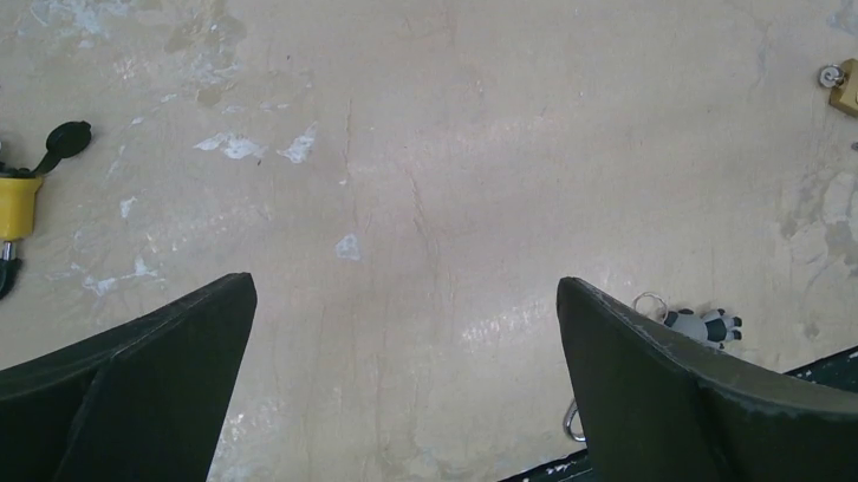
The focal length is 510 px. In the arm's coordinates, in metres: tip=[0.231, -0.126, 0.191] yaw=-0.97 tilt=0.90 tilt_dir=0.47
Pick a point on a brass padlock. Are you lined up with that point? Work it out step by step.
Brass padlock: at (856, 83)
Going straight down, the gripper lands at: (370, 254)
Offset right in the picture ≈ 0.361 m
Offset up in the picture ≈ 0.127 m
Picture right, in the arm's axes = (cos(yaw), sin(yaw)) = (cos(-0.97), sin(-0.97)) = (0.565, -0.825)
Picture up, in the arm's axes = (-sin(yaw), cos(yaw)) = (0.825, 0.565)
Move = offset right × picture right + offset up × picture up = 0.361 × (0.565, -0.825) + 0.127 × (0.825, 0.565) = (0.309, -0.226) m
Goal = tip + move = (0.231, -0.126) + (0.309, -0.226) = (0.540, -0.352) m
Distance to move = √(0.309² + (-0.226)²) = 0.383 m
Lined up (within 0.02 m)? 0.383 ≥ 0.02, so no
